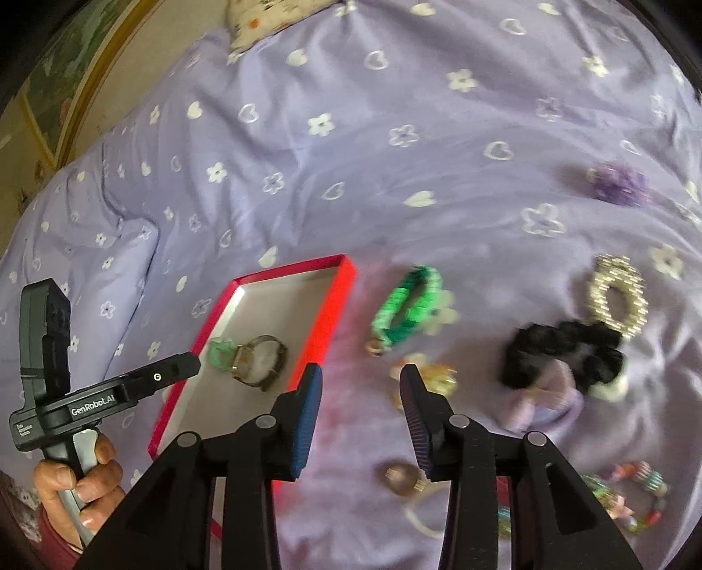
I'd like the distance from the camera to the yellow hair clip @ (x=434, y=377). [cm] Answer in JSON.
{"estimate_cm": 15.7}
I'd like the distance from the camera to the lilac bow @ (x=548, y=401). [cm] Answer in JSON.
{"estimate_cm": 11.0}
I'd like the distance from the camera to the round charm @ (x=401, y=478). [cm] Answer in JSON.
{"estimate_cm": 14.2}
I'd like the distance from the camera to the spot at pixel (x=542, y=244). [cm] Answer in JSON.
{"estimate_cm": 19.1}
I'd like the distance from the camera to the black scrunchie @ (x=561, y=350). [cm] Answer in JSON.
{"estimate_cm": 12.2}
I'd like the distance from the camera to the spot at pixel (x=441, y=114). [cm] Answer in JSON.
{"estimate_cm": 32.3}
